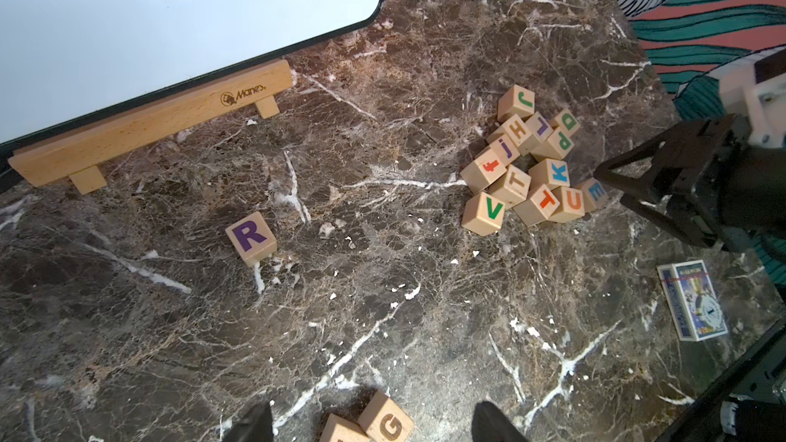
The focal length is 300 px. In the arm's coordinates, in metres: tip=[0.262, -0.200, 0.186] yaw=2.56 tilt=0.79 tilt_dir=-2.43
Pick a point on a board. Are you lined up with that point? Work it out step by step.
Board: at (89, 46)
Where the gripper would land if lowered vertically: (313, 368)
Offset right in the picture ≈ -0.156 m
Offset up in the picture ≈ 0.184 m
Picture right, in the arm's axes = (cos(yaw), sin(yaw)) = (cos(2.56), sin(2.56)) = (-0.836, 0.549)
Picture up, in the arm's axes = (-sin(yaw), cos(yaw)) = (-0.549, -0.836)
Move = offset right × picture right + offset up × picture up = -0.156 × (-0.836, 0.549) + 0.184 × (-0.549, -0.836) = (0.029, -0.239) m
Goal = tip + move = (0.262, -0.200) + (0.029, -0.239) = (0.291, -0.439) m
Distance to move = √(0.029² + (-0.239)²) = 0.241 m
Lined up (within 0.02 m)? 0.241 ≥ 0.02, so no
